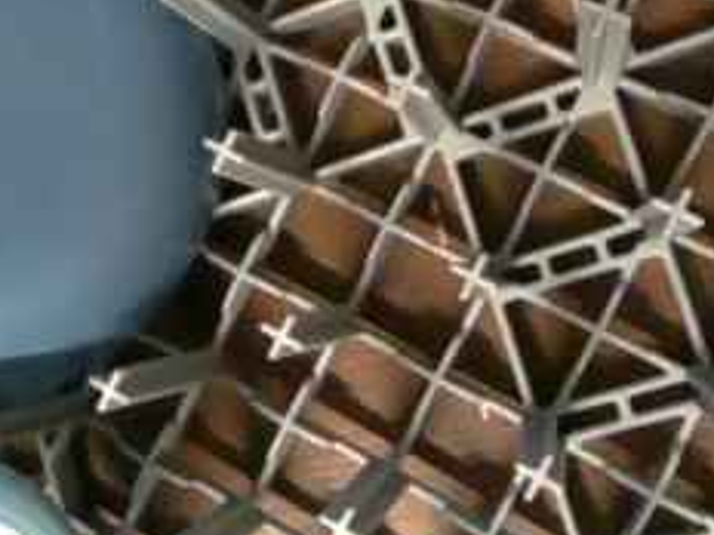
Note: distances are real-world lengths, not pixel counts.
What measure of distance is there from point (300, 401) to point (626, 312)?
0.373 ft

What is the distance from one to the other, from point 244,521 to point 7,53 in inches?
7.07

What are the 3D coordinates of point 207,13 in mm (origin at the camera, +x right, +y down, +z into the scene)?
(-47, -80, 311)

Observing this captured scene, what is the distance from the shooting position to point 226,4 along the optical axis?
31.7 cm

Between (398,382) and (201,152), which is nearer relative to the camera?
(201,152)

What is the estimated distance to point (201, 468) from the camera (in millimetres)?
361

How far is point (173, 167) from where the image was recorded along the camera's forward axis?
298mm

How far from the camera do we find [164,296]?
1.033 ft

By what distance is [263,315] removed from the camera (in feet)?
1.17

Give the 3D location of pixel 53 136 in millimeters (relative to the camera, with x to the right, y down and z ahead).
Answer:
(-88, -38, 281)

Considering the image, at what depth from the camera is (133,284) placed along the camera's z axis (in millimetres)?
300

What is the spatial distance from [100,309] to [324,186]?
9.5 cm

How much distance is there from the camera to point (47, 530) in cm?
27.6

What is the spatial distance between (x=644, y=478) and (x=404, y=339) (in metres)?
0.09

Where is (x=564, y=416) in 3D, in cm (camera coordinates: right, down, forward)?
(6.7, 4.9, 33.6)

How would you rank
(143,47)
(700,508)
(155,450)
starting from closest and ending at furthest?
(143,47) < (700,508) < (155,450)

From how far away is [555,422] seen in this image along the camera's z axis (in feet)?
1.09

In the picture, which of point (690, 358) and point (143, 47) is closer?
point (143, 47)

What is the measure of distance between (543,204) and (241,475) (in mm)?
142

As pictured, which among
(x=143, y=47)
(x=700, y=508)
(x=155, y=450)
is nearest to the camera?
(x=143, y=47)

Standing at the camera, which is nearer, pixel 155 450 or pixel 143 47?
pixel 143 47

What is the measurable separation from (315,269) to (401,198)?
41mm

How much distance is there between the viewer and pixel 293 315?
13.88 inches
